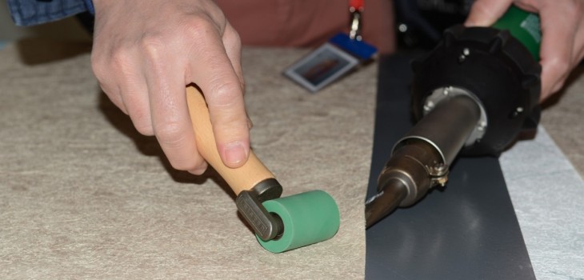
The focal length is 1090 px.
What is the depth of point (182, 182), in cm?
74.5
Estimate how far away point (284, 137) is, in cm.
81.5
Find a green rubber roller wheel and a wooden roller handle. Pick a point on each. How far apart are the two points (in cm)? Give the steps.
Green rubber roller wheel: pixel (303, 220), depth ≈ 63.7 cm
Wooden roller handle: pixel (212, 154), depth ≈ 65.9 cm
Gap across the image ≈ 6.7 cm
Depth gap = 65.9 - 63.7 = 2.2 cm
Straight-line distance = √(gap across the image² + depth gap²) = √(6.7² + 2.2²) = 7.1 cm
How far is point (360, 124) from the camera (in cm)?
83.9
